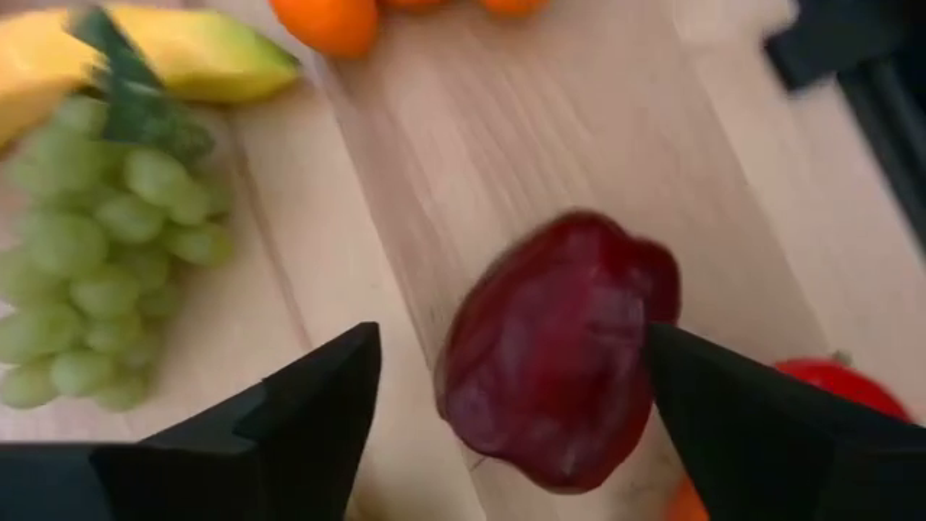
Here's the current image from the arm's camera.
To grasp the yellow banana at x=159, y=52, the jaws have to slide left.
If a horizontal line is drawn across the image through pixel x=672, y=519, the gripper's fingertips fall above it.
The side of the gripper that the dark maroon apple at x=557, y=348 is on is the right.
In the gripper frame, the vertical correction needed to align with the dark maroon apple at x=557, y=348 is 1.4 cm down.
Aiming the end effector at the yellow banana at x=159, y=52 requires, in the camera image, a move up.
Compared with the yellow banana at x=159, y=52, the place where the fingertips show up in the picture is lower.
